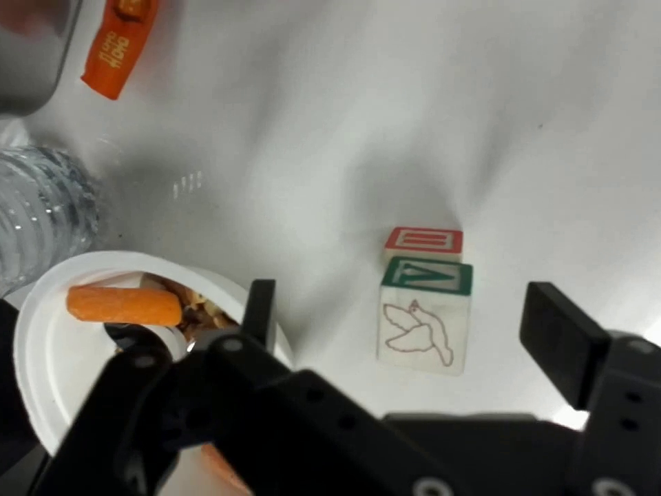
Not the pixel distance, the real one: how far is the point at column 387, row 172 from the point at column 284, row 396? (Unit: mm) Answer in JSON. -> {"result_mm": 142}
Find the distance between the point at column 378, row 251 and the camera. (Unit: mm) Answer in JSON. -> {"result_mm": 228}
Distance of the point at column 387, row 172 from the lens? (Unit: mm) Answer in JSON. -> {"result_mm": 216}
